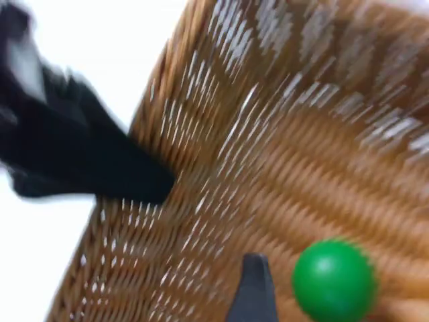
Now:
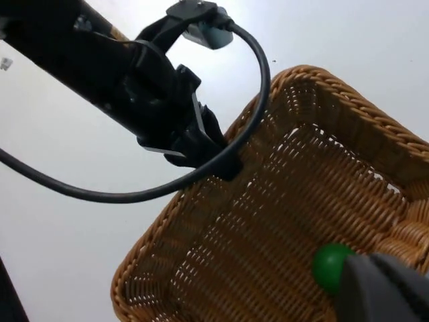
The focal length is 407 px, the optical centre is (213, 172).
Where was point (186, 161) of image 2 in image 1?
moved
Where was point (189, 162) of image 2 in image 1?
moved
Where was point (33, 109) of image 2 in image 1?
out of view
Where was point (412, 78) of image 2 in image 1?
out of view
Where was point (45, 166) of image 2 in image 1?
out of view
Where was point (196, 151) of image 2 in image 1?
moved
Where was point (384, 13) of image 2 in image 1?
out of view
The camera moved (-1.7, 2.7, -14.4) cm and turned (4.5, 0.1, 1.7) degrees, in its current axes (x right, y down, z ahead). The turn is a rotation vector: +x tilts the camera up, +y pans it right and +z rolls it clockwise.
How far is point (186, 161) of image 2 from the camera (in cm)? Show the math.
Match in image 1: it moved, so can't triangulate
Depth by eye ≈ 32.0 cm
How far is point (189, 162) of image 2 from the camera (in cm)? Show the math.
Match in image 1: it moved, so can't triangulate
Depth by eye ≈ 31.9 cm
